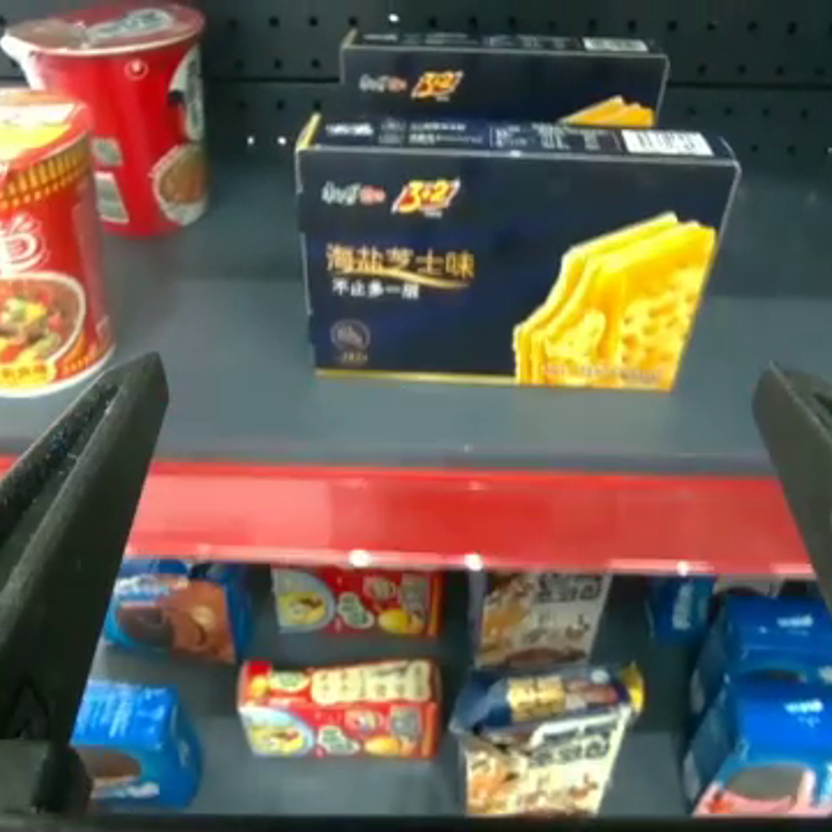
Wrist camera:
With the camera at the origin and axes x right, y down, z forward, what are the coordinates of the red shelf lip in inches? [3.8, 1.4, 10.7]
